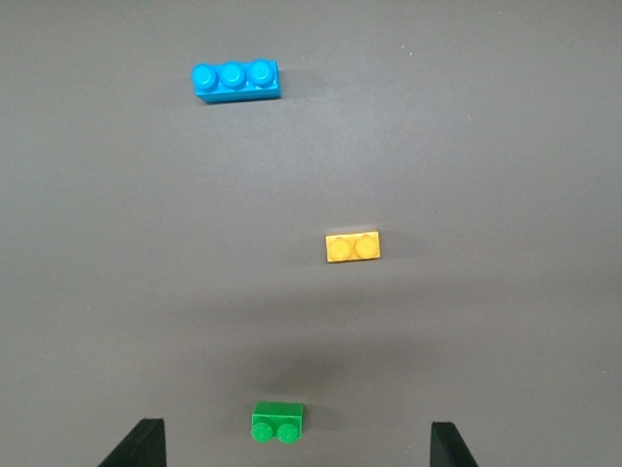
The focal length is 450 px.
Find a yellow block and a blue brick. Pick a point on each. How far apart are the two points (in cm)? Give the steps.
Yellow block: pixel (356, 246), depth ≈ 52.9 cm
Blue brick: pixel (228, 81), depth ≈ 49.1 cm
Gap across the image ≈ 23.0 cm
Depth gap = 52.9 - 49.1 = 3.8 cm
Total distance = √(gap across the image² + depth gap²) = √(23.0² + 3.8²) = 23.3 cm
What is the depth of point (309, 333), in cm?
58.3
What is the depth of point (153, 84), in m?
0.54
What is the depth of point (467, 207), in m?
0.56
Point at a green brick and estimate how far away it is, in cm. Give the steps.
Pixel: (274, 418)
Opposite edges: (252, 421), (302, 424)
Size in pixels = √((302 - 252)² + (424 - 421)²) = 50 px
Actual size ≈ 6.2 cm
Depth = focal length · actual size / size in pixels = 450 · 6.2 / 50 = 55.8 cm
